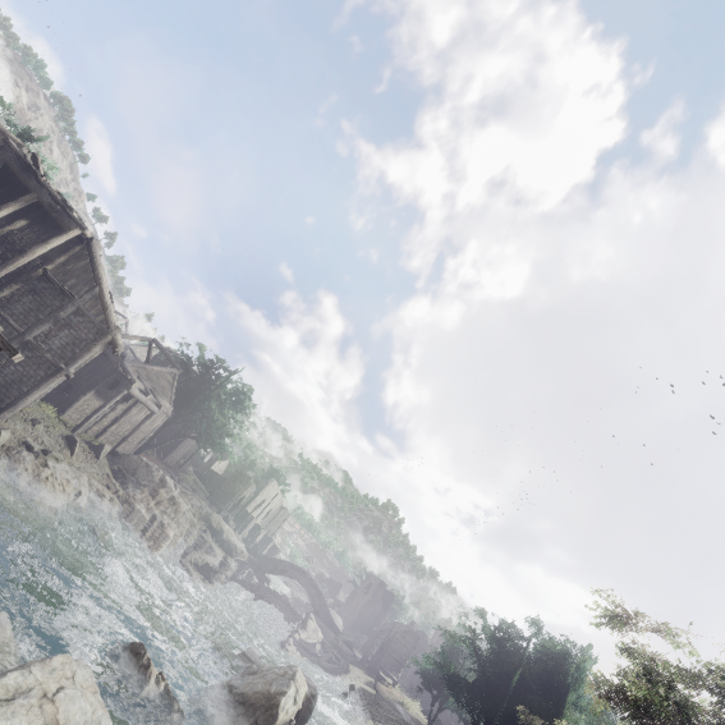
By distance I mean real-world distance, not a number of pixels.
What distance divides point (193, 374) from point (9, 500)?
3879cm

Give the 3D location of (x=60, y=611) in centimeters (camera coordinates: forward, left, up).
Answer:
(1550, 1095, -906)

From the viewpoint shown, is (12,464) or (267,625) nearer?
(12,464)

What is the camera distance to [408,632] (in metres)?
53.4

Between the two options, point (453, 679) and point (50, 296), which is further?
point (453, 679)

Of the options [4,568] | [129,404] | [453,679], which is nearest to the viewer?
[4,568]

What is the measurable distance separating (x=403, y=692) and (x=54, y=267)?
6011cm

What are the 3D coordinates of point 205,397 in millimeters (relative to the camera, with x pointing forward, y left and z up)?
(45193, 16998, -3726)

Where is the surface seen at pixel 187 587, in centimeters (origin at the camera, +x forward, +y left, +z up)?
(3115, 1291, -1664)

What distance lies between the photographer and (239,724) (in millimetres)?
15069

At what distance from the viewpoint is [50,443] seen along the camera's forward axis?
24691 mm

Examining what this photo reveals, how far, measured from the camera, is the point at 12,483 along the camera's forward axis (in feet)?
63.0

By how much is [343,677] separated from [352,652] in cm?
1053

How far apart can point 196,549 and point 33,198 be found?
3091 centimetres

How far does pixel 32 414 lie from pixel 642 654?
31.3 meters

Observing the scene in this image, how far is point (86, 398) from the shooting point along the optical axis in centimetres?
3085

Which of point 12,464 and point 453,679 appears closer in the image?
point 12,464

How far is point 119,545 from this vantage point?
2537 cm

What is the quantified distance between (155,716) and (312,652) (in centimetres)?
3619

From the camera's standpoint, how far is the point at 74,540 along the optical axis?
20.9 metres

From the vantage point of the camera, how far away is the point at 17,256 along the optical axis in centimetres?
2080

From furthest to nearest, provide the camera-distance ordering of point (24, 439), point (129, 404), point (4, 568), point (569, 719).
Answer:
point (129, 404), point (569, 719), point (24, 439), point (4, 568)

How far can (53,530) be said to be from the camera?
19.7 meters
